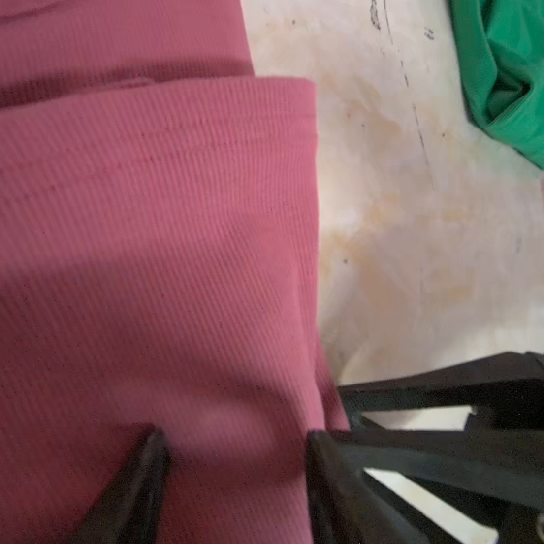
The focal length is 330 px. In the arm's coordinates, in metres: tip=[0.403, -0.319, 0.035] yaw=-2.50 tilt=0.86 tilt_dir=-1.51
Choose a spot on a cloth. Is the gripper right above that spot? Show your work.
Cloth: at (520, 91)
Going straight down, the gripper lands at: (229, 454)
Gap right in the picture ≈ 0.261 m
Gap up in the picture ≈ 0.209 m
Picture right, in the arm's axes = (cos(yaw), sin(yaw)) = (cos(-2.50), sin(-2.50)) = (-0.801, -0.598)
Picture up, in the arm's axes = (-sin(yaw), cos(yaw)) = (0.598, -0.801)
Move = gap right × picture right + gap up × picture up = 0.261 × (-0.801, -0.598) + 0.209 × (0.598, -0.801) = (-0.084, -0.323) m
Goal = tip + move = (0.403, -0.319) + (-0.084, -0.323) = (0.319, -0.642) m
Length of the move = √((-0.084)² + (-0.323)²) = 0.334 m
Lined up (within 0.02 m)? 0.334 ≥ 0.02, so no
